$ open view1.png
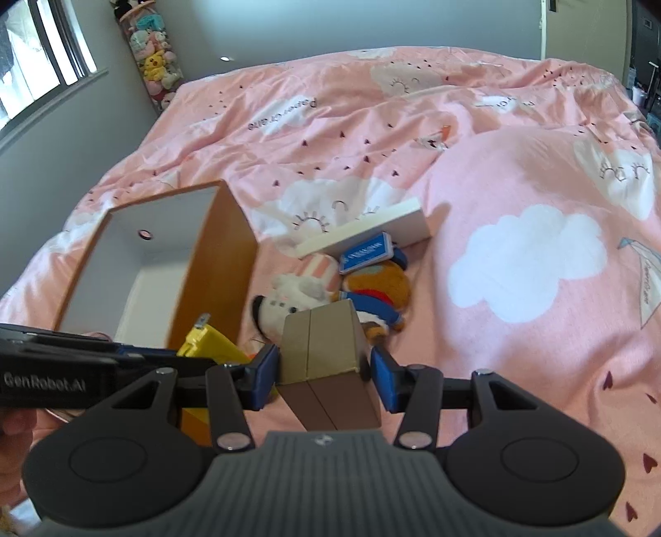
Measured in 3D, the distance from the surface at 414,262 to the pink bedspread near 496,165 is 0.152 metres.
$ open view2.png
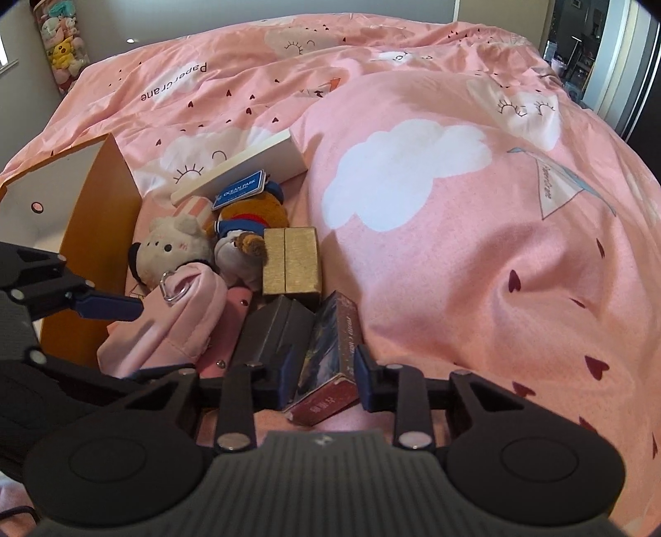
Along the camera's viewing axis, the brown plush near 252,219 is 0.280 metres out.
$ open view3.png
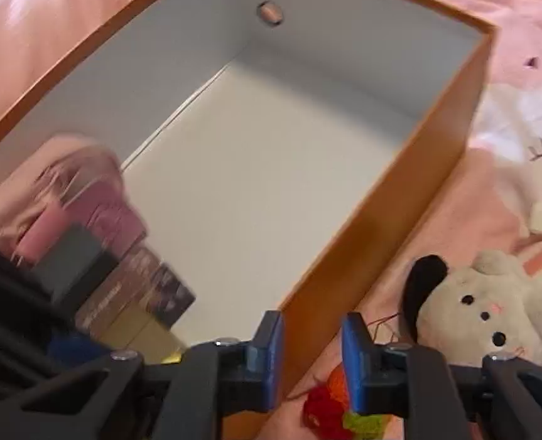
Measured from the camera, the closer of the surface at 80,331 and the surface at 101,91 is the surface at 80,331.
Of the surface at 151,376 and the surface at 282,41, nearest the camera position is the surface at 151,376.
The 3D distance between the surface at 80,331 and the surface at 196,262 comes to 0.129 metres.
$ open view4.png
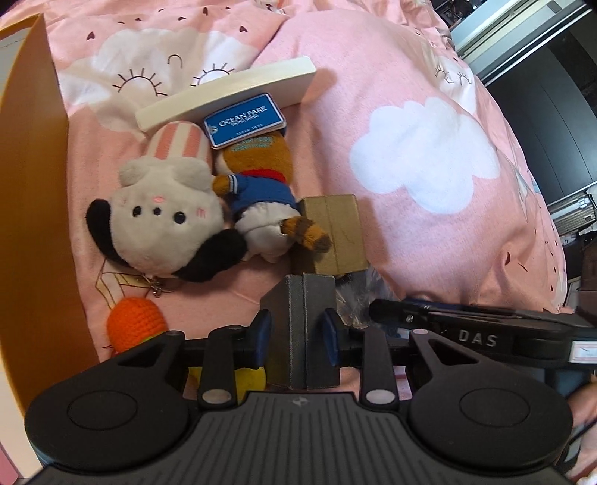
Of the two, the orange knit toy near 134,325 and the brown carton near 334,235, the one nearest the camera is the orange knit toy.
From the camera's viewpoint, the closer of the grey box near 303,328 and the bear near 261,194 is the grey box.
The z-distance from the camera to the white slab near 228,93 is 0.186 metres.
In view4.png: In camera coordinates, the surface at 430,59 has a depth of 0.367 metres.
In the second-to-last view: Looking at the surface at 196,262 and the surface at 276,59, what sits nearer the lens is the surface at 196,262.
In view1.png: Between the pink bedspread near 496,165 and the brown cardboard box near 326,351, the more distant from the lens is the pink bedspread.
